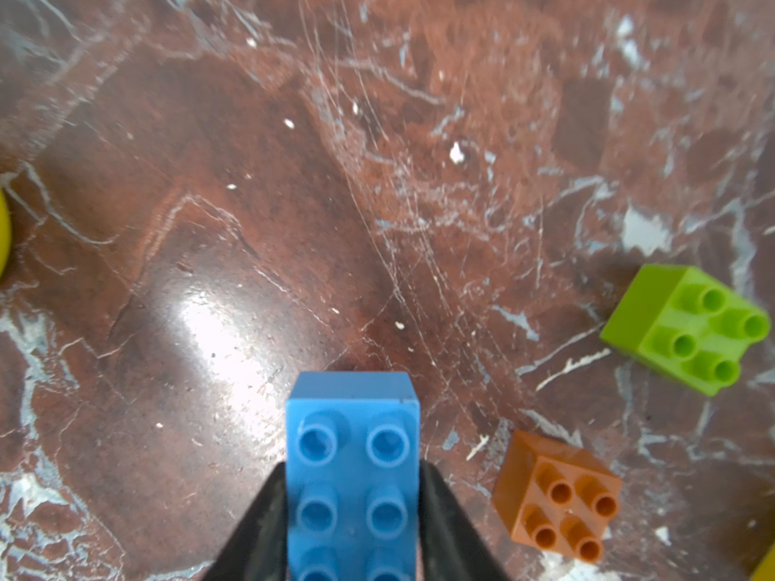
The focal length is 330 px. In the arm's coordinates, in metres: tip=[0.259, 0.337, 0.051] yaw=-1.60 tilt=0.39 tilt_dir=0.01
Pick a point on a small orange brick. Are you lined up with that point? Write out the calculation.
Small orange brick: at (556, 493)
Spot straight below the gripper: (355, 476)
Error right in the picture ≈ 0.073 m
Error up in the picture ≈ -0.019 m
Picture right, in the arm's axes = (cos(yaw), sin(yaw)) = (cos(-1.60), sin(-1.60)) = (-0.029, -1.000)
Picture up, in the arm's axes = (-sin(yaw), cos(yaw)) = (1.000, -0.029)
Move = error right · picture right + error up · picture up = 0.073 · (-0.029, -1.000) + (-0.019) · (1.000, -0.029) = (-0.021, -0.072) m
Goal = tip + move = (0.259, 0.337) + (-0.021, -0.072) = (0.238, 0.265) m
Distance to move = √((-0.021)² + (-0.072)²) = 0.075 m
Lined up (within 0.02 m)? 0.075 ≥ 0.02, so no
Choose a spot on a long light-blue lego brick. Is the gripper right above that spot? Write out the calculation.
Long light-blue lego brick: at (351, 412)
Spot straight below the gripper: (355, 476)
Error right in the picture ≈ -0.001 m
Error up in the picture ≈ 0.022 m
Picture right, in the arm's axes = (cos(yaw), sin(yaw)) = (cos(-1.60), sin(-1.60)) = (-0.029, -1.000)
Picture up, in the arm's axes = (-sin(yaw), cos(yaw)) = (1.000, -0.029)
Move = error right · picture right + error up · picture up = -0.001 · (-0.029, -1.000) + 0.022 · (1.000, -0.029) = (0.022, 0.000) m
Goal = tip + move = (0.259, 0.337) + (0.022, 0.000) = (0.281, 0.337) m
Distance to move = √(0.022² + 0.000²) = 0.022 m
Lined up (within 0.02 m)? 0.022 ≥ 0.02, so no
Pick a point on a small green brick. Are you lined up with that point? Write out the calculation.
Small green brick: at (685, 324)
Spot straight below the gripper: (355, 476)
Error right in the picture ≈ 0.112 m
Error up in the picture ≈ 0.038 m
Picture right, in the arm's axes = (cos(yaw), sin(yaw)) = (cos(-1.60), sin(-1.60)) = (-0.029, -1.000)
Picture up, in the arm's axes = (-sin(yaw), cos(yaw)) = (1.000, -0.029)
Move = error right · picture right + error up · picture up = 0.112 · (-0.029, -1.000) + 0.038 · (1.000, -0.029) = (0.035, -0.113) m
Goal = tip + move = (0.259, 0.337) + (0.035, -0.113) = (0.294, 0.224) m
Distance to move = √(0.035² + (-0.113)²) = 0.118 m
Lined up (within 0.02 m)? 0.118 ≥ 0.02, so no
